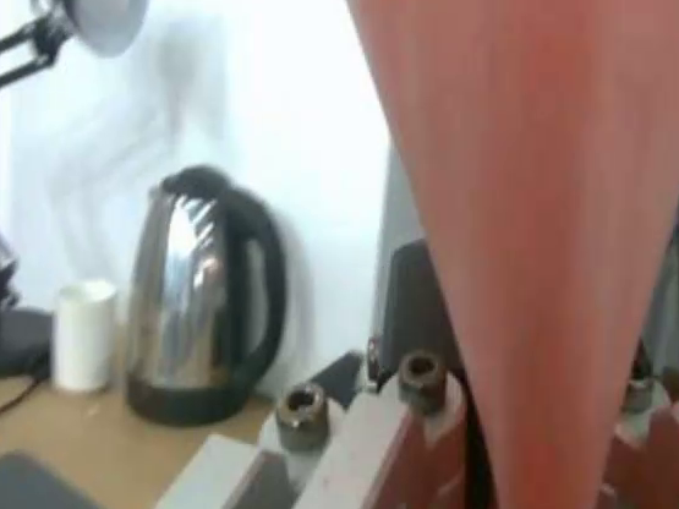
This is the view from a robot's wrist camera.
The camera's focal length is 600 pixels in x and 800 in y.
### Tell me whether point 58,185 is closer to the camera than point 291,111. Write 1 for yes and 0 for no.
0

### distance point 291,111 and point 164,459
355 mm

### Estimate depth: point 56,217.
1163 mm

